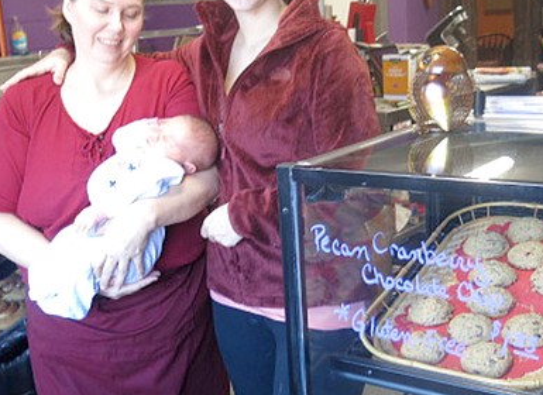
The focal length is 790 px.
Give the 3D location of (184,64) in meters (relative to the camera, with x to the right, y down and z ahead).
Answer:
(-0.20, -0.30, 1.77)

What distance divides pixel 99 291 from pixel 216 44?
58cm

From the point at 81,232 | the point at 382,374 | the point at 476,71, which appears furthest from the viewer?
the point at 476,71

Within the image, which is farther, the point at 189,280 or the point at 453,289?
the point at 189,280

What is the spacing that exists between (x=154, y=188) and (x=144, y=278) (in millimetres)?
199

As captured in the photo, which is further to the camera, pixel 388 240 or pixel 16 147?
pixel 16 147

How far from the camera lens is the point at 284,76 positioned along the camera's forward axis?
152 cm

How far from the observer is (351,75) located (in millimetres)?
1489

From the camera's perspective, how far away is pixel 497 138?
1.40 meters

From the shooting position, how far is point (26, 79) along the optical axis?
1671 mm

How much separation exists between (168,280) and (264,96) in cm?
46

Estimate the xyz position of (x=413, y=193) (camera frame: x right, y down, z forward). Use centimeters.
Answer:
(23, -1, 132)

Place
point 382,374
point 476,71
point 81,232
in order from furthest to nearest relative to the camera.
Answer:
point 476,71 > point 81,232 > point 382,374

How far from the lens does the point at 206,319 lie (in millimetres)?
1782

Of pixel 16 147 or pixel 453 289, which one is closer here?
pixel 453 289

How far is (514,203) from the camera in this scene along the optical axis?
157 centimetres

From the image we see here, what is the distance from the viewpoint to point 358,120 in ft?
4.87

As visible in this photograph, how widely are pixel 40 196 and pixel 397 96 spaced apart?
2.97 meters

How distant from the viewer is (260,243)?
1545 millimetres

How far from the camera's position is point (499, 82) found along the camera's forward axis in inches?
166

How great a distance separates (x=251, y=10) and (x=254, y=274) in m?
0.54

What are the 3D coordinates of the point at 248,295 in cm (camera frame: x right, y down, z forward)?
(-5, 20, 160)

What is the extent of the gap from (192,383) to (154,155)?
1.80 ft
